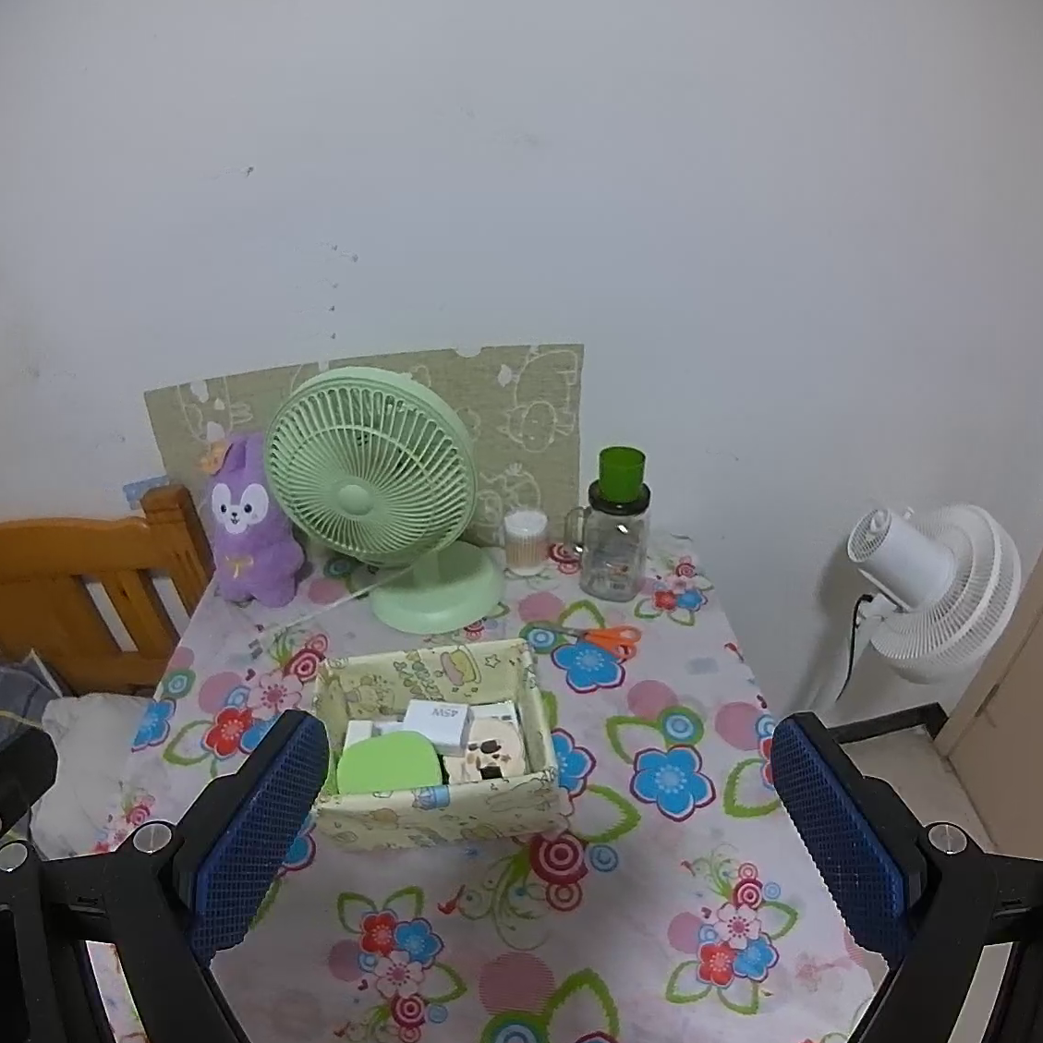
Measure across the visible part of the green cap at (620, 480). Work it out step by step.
Actual size: about 6.3 cm
Endpoints: (619, 502), (623, 446)
Apparent size = sqrt((623 - 619)^2 + (502 - 446)^2) = 56 px
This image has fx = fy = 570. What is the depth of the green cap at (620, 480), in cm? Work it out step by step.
Distance from the camera = focal length * actual size / apparent size = 570 * 6.3 / 56 = 64.1 cm
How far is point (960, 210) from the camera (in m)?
0.54
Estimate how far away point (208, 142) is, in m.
0.43
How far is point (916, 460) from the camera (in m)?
0.80
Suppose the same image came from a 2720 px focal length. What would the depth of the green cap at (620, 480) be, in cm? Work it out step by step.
Distance from the camera = focal length * actual size / apparent size = 2720 * 6.3 / 56 = 306.0 cm
